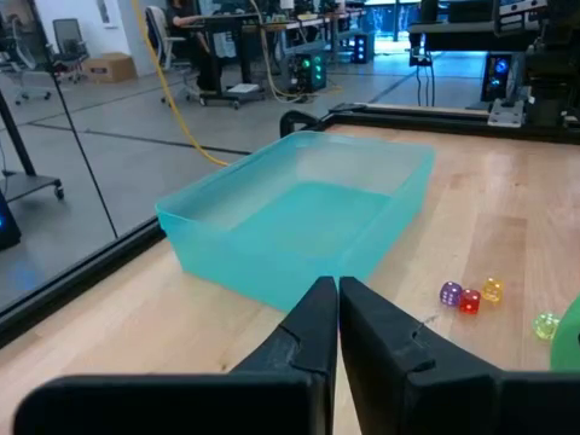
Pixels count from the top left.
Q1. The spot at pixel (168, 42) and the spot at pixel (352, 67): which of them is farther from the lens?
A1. The spot at pixel (352, 67) is the farther one.

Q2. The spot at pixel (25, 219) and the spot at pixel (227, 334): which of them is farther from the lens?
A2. The spot at pixel (25, 219) is the farther one.

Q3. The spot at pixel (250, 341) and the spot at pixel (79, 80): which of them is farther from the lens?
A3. The spot at pixel (79, 80) is the farther one.

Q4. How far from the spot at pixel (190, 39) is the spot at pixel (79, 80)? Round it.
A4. It's about 2.5 meters.

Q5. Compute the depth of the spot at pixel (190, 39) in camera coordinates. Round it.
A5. That's 4.3 meters.

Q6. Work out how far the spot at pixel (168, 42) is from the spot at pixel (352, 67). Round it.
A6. Roughly 2.6 meters in a straight line.

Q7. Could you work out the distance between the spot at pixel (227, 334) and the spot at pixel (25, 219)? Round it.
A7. About 2.5 meters apart.

